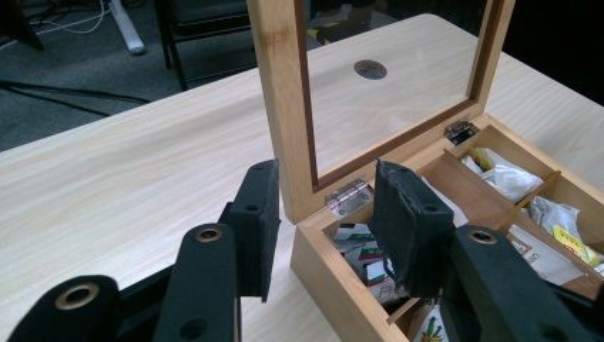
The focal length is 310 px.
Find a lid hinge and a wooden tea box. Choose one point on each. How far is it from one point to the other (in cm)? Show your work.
Lid hinge: at (349, 197), depth ≈ 22.6 cm
Wooden tea box: at (376, 96), depth ≈ 21.7 cm
Offset in the image plane ≈ 7.4 cm
Depth offset = 22.6 − 21.7 = 0.9 cm
Total distance = √(offset in the image plane² + depth offset²) = √(7.4² + 0.9²) = 7.5 cm
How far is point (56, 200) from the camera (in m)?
0.285
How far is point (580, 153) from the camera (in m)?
0.387
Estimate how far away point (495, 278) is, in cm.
5.9
